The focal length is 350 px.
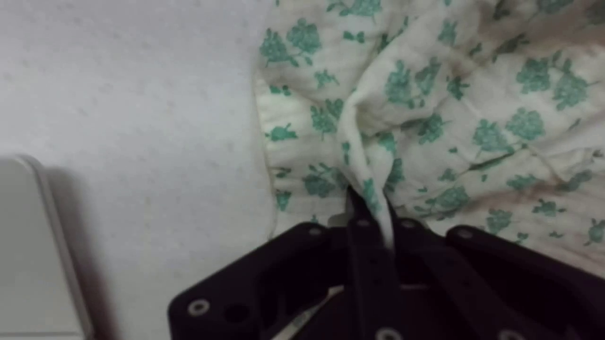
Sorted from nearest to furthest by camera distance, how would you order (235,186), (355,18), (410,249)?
1. (410,249)
2. (355,18)
3. (235,186)

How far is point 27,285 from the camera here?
0.18 metres

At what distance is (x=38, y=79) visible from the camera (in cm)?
16.9

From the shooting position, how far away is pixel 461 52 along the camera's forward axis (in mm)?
147

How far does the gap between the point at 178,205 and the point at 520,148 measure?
0.17m

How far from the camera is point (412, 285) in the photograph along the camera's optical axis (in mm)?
102

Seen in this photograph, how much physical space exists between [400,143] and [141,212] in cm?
13.8

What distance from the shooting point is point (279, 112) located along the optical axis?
0.16 metres

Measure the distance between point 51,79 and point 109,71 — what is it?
3.0cm

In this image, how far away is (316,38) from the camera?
14.8cm

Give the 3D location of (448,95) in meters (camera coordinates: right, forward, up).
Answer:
(0.065, 0.157, 0.034)

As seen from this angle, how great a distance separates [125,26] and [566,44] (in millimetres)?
196

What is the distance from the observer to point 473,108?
15.7 cm

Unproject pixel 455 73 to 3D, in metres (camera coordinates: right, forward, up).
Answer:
(0.067, 0.154, 0.043)

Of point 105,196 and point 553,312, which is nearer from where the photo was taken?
point 553,312

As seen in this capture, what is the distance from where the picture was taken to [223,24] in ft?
0.52

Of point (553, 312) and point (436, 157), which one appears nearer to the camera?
point (553, 312)

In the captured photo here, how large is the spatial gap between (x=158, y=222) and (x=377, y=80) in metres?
0.13

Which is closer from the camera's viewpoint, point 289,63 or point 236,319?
point 236,319

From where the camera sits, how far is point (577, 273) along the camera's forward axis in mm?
101

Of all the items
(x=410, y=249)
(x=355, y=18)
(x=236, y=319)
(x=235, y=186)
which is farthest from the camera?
(x=235, y=186)

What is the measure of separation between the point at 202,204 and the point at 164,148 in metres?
0.03

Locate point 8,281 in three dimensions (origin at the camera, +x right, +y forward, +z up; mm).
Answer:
(-152, 178, -56)
